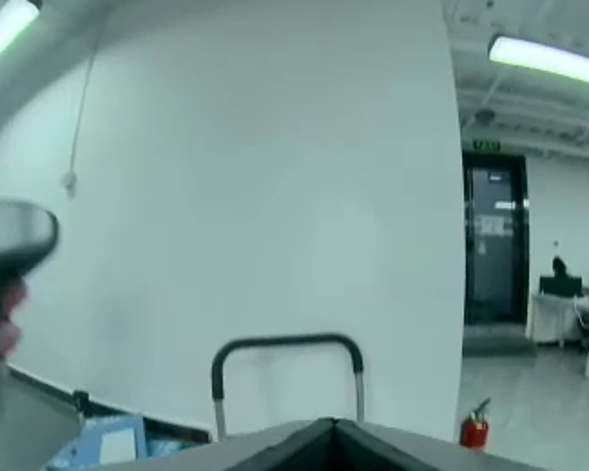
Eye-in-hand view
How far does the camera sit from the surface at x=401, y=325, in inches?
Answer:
34.3
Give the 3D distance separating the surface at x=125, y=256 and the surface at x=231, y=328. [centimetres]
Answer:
62.0
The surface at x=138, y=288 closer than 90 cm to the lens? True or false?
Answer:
false
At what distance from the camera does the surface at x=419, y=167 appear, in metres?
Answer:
0.911
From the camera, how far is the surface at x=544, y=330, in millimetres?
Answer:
2572
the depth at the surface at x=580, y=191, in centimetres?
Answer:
254.9
